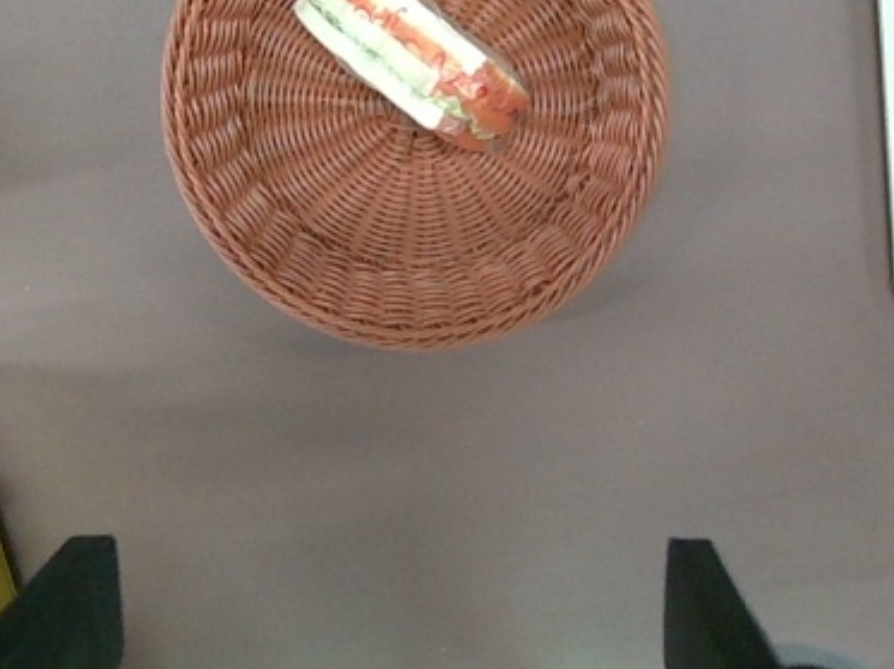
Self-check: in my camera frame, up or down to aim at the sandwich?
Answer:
Should be up.
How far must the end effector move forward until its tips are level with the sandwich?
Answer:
The sandwich is 0.335 m ahead.
